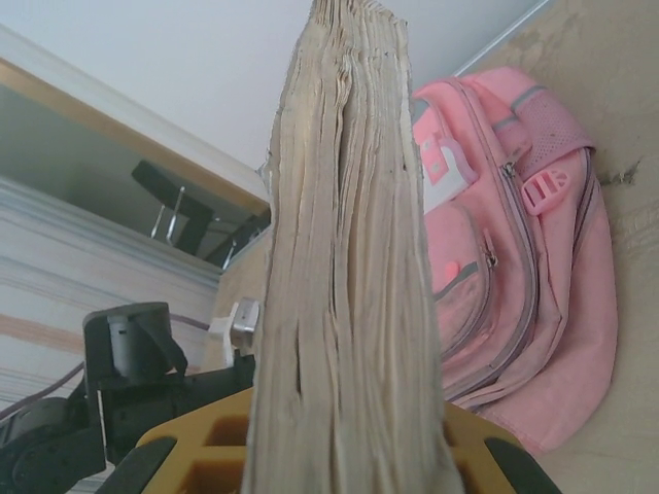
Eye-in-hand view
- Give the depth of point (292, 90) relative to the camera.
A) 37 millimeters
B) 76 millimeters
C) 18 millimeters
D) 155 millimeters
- B)
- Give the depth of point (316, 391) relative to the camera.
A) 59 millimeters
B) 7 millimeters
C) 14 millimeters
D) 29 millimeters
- A)
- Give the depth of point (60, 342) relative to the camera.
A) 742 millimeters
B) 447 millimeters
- A)
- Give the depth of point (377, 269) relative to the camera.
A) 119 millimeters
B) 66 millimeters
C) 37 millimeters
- B)
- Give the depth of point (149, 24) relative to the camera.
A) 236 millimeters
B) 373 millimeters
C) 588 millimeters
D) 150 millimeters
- C)
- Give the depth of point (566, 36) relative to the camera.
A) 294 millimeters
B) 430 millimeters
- B)
